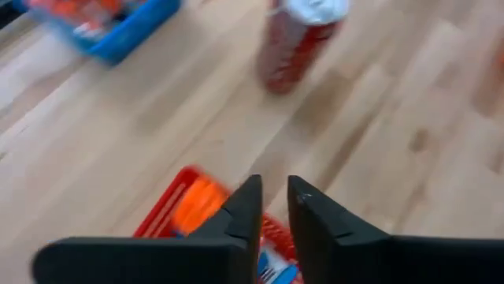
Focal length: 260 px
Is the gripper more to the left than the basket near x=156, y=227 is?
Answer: no
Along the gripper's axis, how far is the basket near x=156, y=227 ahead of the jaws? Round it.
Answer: 3 inches
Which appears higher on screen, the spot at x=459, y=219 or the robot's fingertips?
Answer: the robot's fingertips
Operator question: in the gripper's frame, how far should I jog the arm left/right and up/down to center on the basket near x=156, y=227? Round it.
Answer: 4 inches to the left, 3 inches down
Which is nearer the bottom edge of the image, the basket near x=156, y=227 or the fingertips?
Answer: the basket near x=156, y=227
